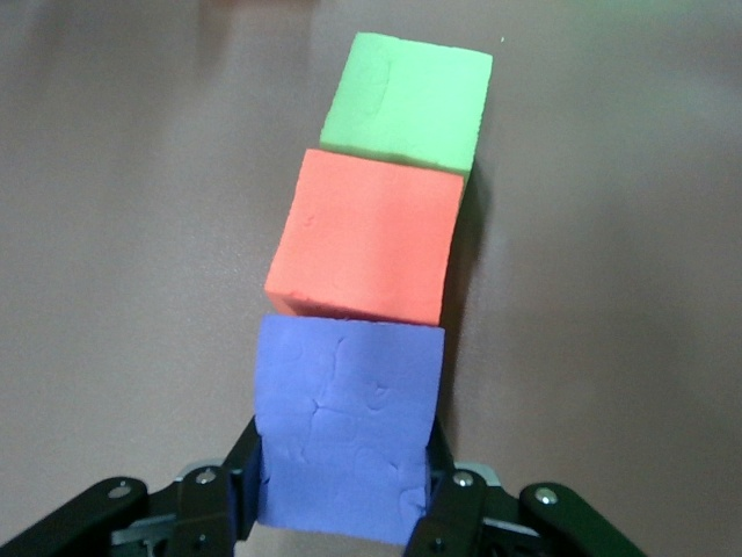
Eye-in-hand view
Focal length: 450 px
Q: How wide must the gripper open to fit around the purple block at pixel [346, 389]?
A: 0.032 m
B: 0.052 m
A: B: 0.052 m
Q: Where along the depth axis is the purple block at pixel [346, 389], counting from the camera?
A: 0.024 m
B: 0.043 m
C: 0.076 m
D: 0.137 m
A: D: 0.137 m
